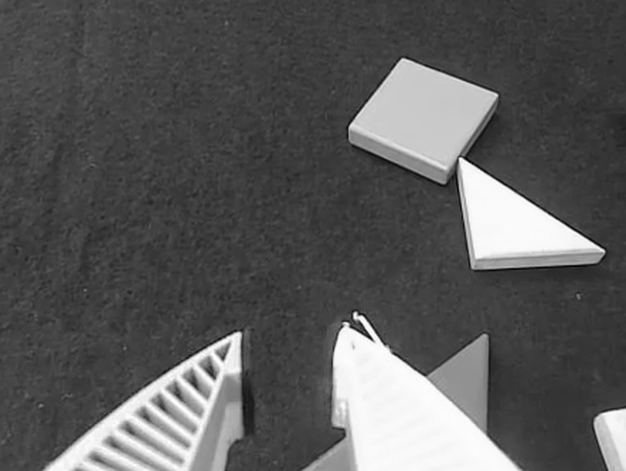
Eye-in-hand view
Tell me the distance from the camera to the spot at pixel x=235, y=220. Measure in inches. ~8 inches
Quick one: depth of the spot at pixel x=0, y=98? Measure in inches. ~9 inches
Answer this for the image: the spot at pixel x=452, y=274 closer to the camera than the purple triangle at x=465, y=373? Nope
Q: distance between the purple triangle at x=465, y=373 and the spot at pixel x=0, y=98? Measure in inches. ~7 inches
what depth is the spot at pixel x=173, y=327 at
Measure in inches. ~7 inches
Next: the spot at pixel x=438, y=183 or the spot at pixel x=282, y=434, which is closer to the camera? The spot at pixel x=282, y=434
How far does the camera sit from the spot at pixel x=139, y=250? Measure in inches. ~8 inches
